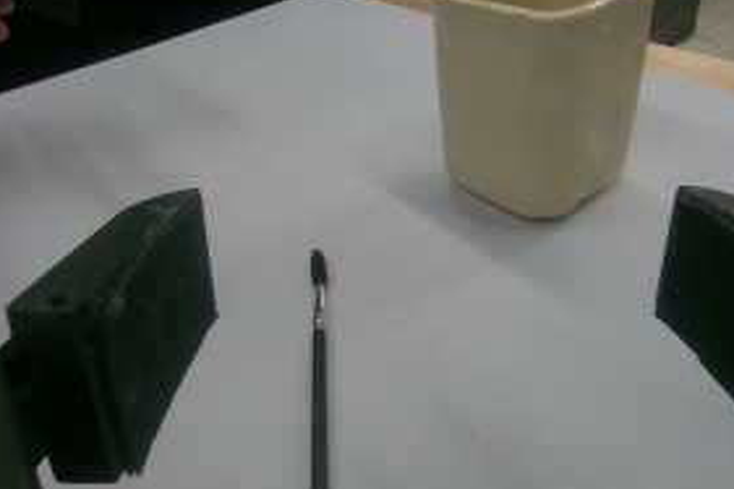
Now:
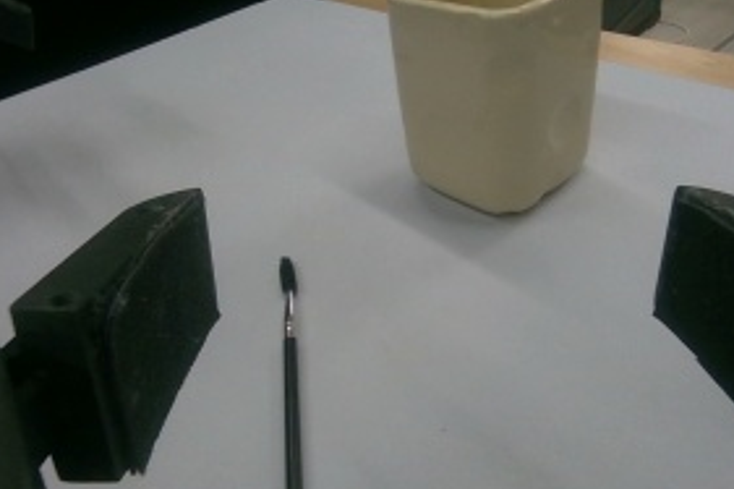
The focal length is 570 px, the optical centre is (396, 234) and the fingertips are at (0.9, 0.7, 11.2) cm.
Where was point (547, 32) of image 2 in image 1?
[595, 37]
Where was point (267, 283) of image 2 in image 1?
[298, 275]
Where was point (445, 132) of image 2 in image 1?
[485, 133]
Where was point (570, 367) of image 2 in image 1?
[598, 375]
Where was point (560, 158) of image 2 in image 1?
[598, 165]
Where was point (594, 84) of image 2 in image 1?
[637, 93]
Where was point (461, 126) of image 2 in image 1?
[501, 129]
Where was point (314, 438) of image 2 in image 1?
[340, 433]
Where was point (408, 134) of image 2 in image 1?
[446, 135]
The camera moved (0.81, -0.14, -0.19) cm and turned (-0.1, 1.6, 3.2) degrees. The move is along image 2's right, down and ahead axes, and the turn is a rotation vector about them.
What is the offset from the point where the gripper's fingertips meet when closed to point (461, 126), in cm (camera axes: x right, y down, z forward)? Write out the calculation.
Same point in image 1: (501, 129)
Lens distortion: small
With the camera's turn undone = (501, 129) rotated by (0.1, -1.6, -3.2) degrees = (479, 123)
Disparity in x = 479 - 461 = 18 px
Pixels from centre = 479 - 396 = 83 px
Depth = (focal length * move right - pixels from centre * move ahead) / disparity = (570 * 0.81 - 83 * (-0.19)) / 18 = (461.7 - (-15.77)) / 18 = 477.47 / 18 = 26.5 cm
Right of the camera = (x - centre x) * depth / focal length = (461 - 396) * 26.5 / 570 = 3.0 cm
Down from the camera = (y - centre y) * depth / focal length = (126 - 234) * 26.5 / 570 = -5.0 cm
Offset = (right, down, depth) - fingertips = (3.0, -5.0, 26.5) - (0.9, 0.7, 11.2) = (2.1, -5.7, 15.3) cm
Between the fingers? no
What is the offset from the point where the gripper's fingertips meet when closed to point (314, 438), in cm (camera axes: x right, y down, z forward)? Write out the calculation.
Same point in image 1: (340, 433)
Lens distortion: small
With the camera's turn undone = (340, 433) rotated by (0.1, -1.6, -3.2) degrees = (335, 436)
Disparity in x = 335 - 314 = 21 px
Pixels from centre = 335 - 396 = -61 px
Depth = (focal length * move right - pixels from centre * move ahead) / disparity = (570 * 0.81 - (-61) * (-0.19)) / 21 = (461.7 - 11.59) / 21 = 450.11 / 21 = 21.4 cm
Right of the camera = (x - centre x) * depth / focal length = (314 - 396) * 21.4 / 570 = -3.1 cm
Down from the camera = (y - centre y) * depth / focal length = (438 - 234) * 21.4 / 570 = 7.7 cm
Offset = (right, down, depth) - fingertips = (-3.1, 7.7, 21.4) - (0.9, 0.7, 11.2) = (-4.0, 7.0, 10.2) cm
Between the fingers? no
